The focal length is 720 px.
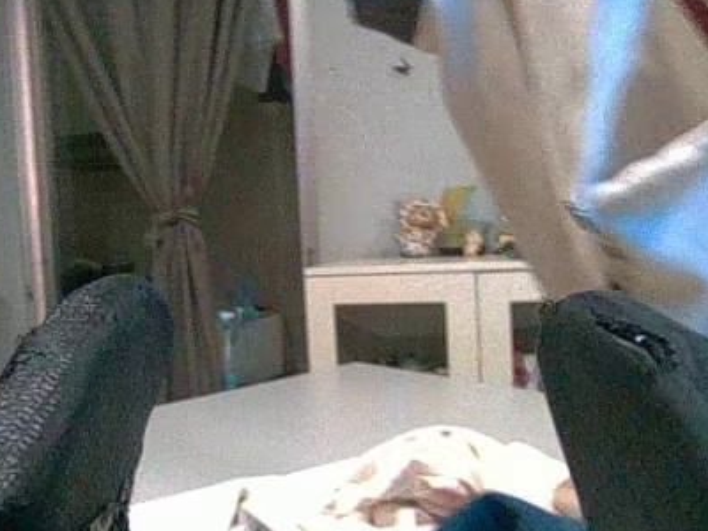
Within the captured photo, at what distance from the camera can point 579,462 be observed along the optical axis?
0.095 m

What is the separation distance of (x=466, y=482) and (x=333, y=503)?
134 mm

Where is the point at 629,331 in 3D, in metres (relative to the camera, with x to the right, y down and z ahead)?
(0.031, 0.008, 0.084)

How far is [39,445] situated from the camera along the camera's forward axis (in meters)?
0.060

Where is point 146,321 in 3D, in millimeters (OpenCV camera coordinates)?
(-27, 7, 90)

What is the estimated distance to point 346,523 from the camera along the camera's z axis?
66.4 cm

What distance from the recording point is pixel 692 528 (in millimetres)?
70

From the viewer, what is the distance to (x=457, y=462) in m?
0.661

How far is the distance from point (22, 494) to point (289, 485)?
70.8 centimetres

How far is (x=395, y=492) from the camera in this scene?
2.120ft

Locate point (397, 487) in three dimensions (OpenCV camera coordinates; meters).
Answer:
(0.037, 0.198, 0.648)

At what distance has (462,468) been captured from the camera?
2.153 feet

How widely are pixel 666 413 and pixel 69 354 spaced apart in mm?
60

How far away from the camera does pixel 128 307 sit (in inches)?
3.40

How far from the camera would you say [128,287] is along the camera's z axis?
0.091m
